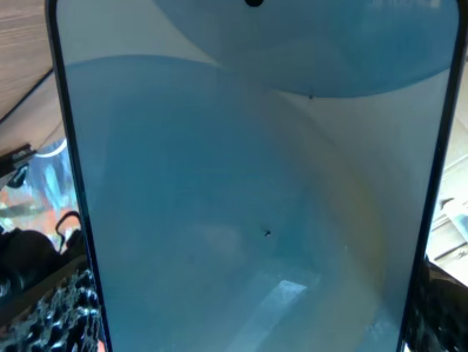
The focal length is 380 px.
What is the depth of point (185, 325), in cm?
8.7
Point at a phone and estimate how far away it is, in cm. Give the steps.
Location: (258, 77)
Edges: (71, 155), (443, 159)
Size in pixels = sqrt((443 - 71)^2 + (159 - 155)^2) = 372 px
True size: about 7.1 cm
Distance = focal length * true size / size in pixels = 380 * 7.1 / 372 = 7.3 cm
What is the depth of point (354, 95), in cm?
6.8
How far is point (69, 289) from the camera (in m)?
0.076
